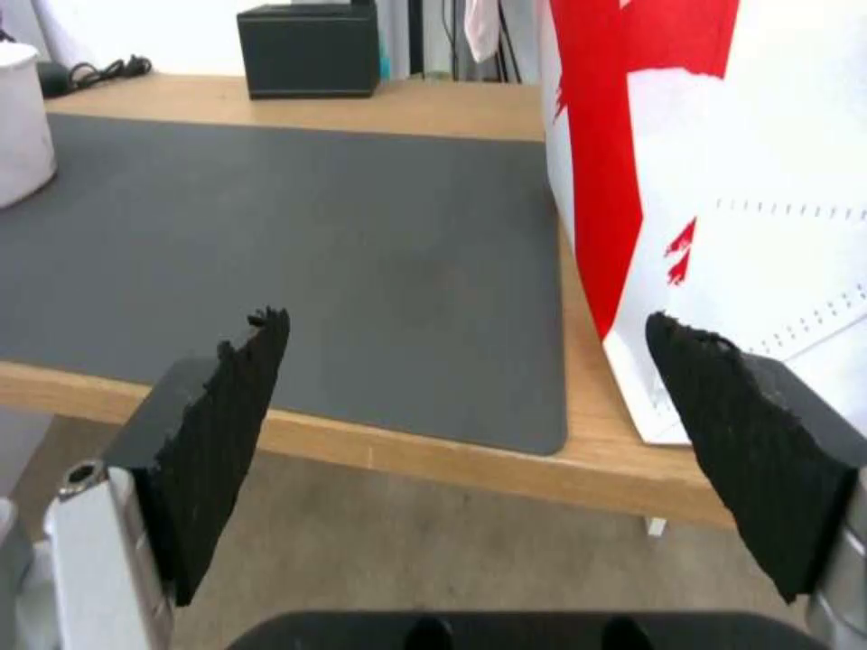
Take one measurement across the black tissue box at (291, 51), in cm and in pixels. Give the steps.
True size: about 21.7 cm
Edge pixels: (243, 53), (378, 48)
Apparent size = sqrt((378 - 243)^2 + (53 - 48)^2) = 135 px
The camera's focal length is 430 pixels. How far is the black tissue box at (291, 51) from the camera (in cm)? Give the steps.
Distance = focal length * true size / apparent size = 430 * 21.7 / 135 = 69.1 cm
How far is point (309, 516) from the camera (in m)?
1.098
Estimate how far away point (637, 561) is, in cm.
102.6
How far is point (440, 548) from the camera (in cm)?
103.5
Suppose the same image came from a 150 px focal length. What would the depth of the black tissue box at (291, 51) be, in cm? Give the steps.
Distance = focal length * true size / apparent size = 150 * 21.7 / 135 = 24.1 cm
